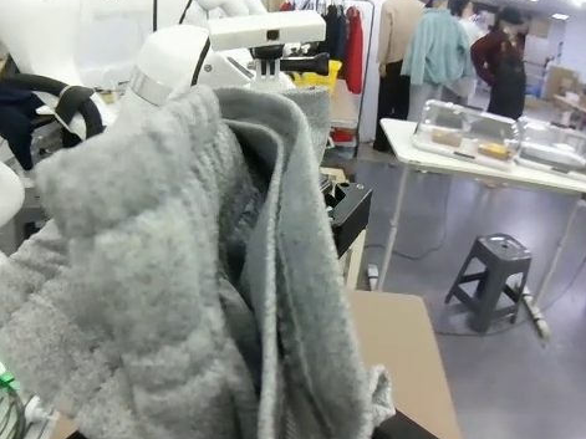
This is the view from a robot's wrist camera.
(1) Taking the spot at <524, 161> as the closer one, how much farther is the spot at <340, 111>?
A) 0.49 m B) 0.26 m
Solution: A) 0.49 m
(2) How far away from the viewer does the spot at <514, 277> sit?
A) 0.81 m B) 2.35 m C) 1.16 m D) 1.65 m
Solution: B) 2.35 m
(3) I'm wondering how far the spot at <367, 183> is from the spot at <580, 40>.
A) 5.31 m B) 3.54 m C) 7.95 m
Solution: A) 5.31 m
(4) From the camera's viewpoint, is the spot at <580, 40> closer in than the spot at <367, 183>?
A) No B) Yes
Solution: A) No
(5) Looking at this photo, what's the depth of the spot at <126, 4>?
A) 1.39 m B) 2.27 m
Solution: B) 2.27 m
